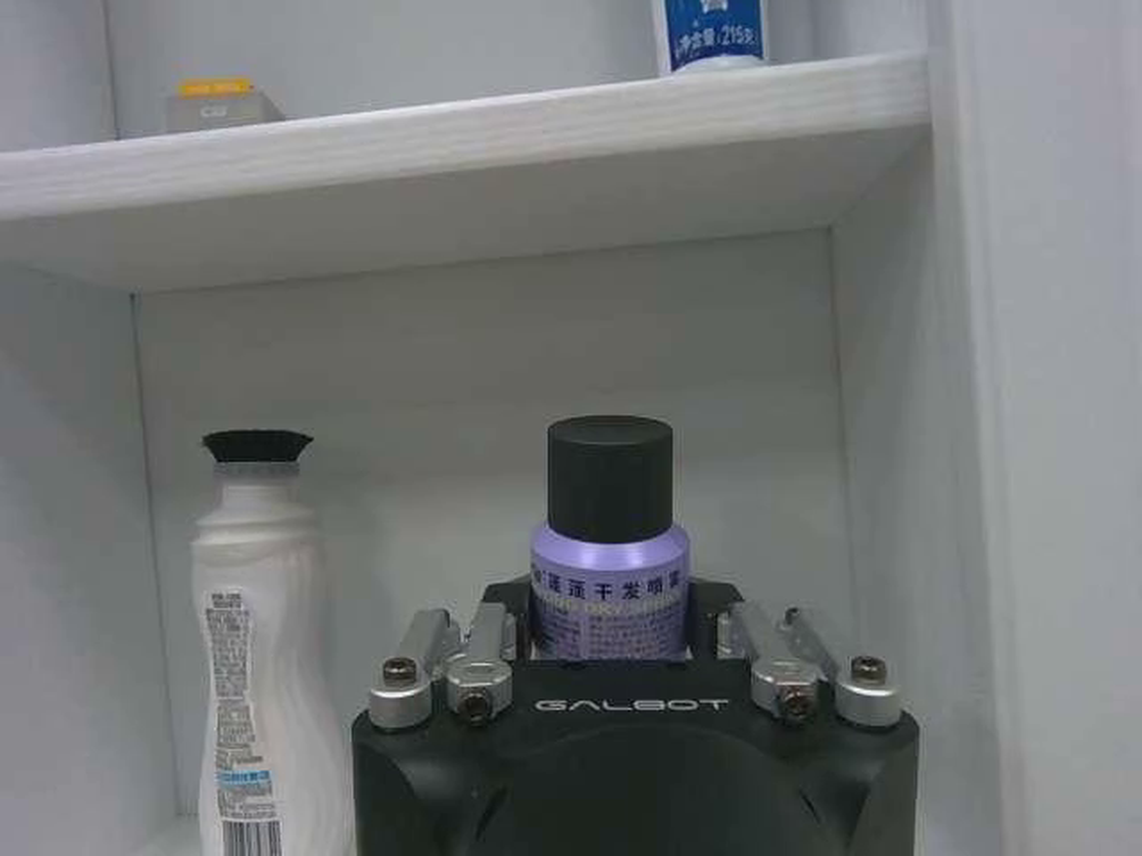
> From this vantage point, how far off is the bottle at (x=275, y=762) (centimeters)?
The camera is 21.4 centimeters from the bottle at (x=275, y=762).
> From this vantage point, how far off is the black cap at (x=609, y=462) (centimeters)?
The camera is 17.6 centimeters from the black cap at (x=609, y=462).
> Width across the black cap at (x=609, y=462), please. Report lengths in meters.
Best guess: 0.032 meters.
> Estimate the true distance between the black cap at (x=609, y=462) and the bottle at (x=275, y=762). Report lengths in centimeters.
About 14.2 centimeters.
